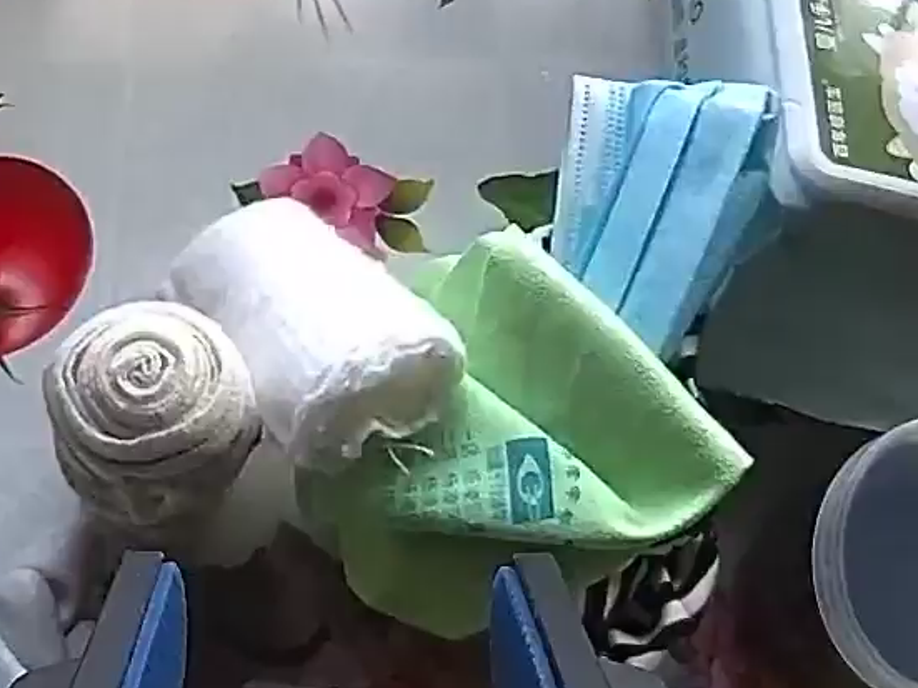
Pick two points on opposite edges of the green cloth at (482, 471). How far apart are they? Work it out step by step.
Physical size ≈ 8.2 cm
Endpoints: (355, 590), (630, 333)
Apparent size = √((630 - 355)² + (590 - 333)²) = 376 px
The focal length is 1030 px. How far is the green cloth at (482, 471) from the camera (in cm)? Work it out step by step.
Distance = focal length · physical size / apparent size = 1030 · 8.2 / 376 = 22.5 cm
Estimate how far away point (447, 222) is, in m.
0.307
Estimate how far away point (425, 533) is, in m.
0.219
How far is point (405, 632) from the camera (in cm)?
24.0
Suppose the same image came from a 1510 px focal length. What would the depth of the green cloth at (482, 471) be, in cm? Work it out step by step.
Distance = focal length · physical size / apparent size = 1510 · 8.2 / 376 = 32.9 cm
